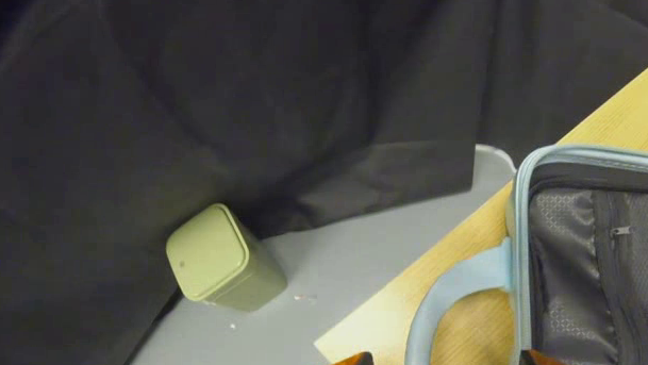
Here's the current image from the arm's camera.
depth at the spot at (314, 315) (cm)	91
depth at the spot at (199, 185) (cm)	71
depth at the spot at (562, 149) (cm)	18
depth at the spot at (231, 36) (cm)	50
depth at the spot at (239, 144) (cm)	69
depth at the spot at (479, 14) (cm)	57
